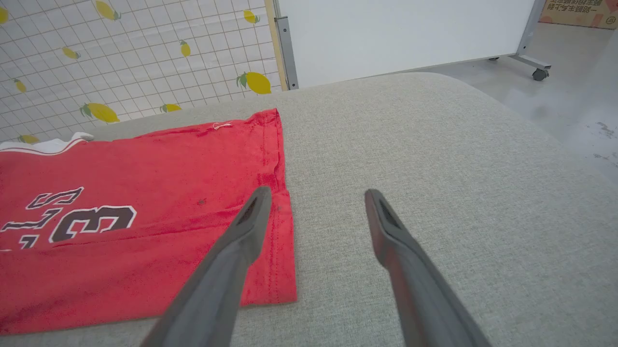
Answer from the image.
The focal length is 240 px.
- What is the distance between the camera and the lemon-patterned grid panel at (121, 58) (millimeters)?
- That's 748 millimeters.
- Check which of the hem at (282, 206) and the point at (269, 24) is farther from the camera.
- The point at (269, 24), by depth.
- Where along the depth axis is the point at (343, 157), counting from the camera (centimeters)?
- It's 25.4 centimeters away.
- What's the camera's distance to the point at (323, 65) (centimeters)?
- Somewhere near 103.5 centimeters.
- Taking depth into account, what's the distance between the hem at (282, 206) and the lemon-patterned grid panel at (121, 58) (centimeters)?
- I'd say 89.5 centimeters.
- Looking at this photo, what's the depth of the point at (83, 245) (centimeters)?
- Somewhere near 20.1 centimeters.
